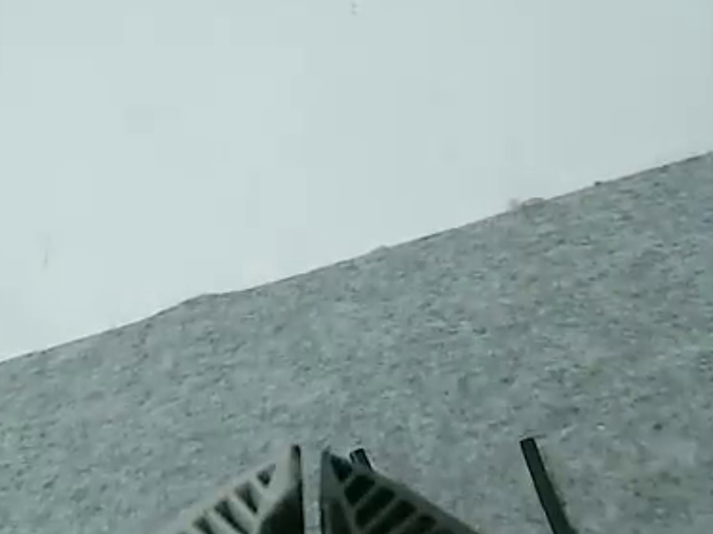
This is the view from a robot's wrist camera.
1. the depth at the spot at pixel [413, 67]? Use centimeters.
About 43.7 cm
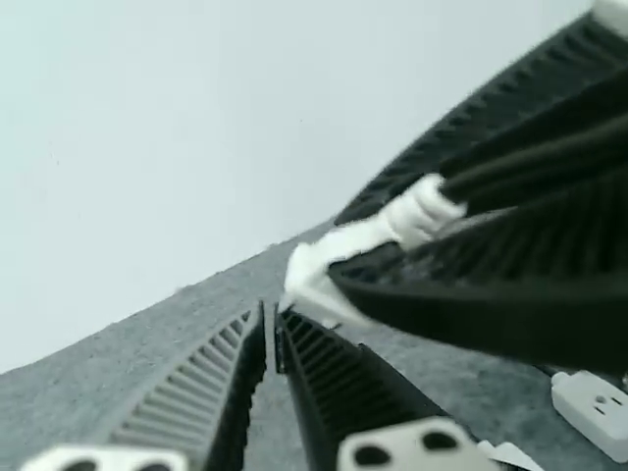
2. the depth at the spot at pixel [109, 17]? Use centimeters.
About 39.9 cm
